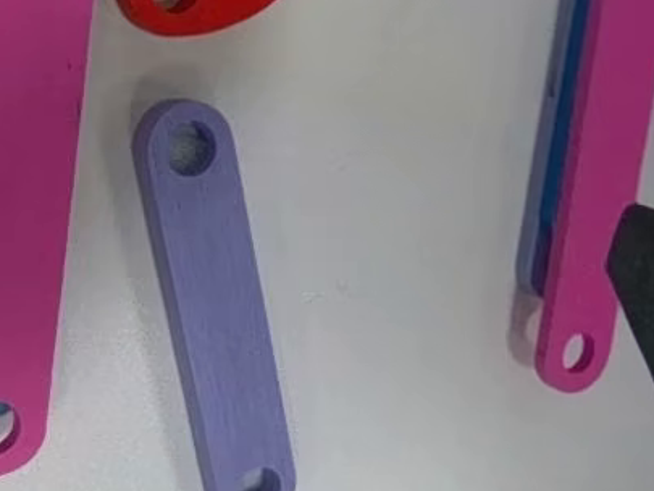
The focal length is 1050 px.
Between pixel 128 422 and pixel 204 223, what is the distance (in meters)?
0.042

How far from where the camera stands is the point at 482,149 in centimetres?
23.4

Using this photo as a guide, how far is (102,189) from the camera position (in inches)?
7.35

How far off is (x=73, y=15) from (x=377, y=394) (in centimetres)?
10.7

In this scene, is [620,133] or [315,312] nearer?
[315,312]

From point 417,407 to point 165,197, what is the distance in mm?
83

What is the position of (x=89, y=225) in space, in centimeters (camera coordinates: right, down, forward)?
(-4.3, -0.4, 18.7)

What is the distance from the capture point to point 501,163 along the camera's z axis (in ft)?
0.782

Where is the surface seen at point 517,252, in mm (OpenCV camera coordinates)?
(41, 2, 246)

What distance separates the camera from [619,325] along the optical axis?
0.269 meters

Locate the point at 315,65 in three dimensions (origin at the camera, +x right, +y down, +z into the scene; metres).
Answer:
(-0.003, -0.035, 0.208)

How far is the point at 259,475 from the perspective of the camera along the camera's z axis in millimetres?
215

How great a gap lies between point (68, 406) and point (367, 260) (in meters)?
0.070

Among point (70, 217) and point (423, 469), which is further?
point (423, 469)

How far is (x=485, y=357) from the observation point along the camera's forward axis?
246mm

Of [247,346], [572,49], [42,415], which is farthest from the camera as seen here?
[572,49]

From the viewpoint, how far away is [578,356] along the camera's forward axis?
0.252m

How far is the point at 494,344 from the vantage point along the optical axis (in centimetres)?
24.7

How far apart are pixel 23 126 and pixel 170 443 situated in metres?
0.072

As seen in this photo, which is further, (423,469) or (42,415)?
(423,469)

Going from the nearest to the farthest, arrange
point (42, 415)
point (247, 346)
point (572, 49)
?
point (42, 415), point (247, 346), point (572, 49)

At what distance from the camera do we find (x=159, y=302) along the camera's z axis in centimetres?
19.7
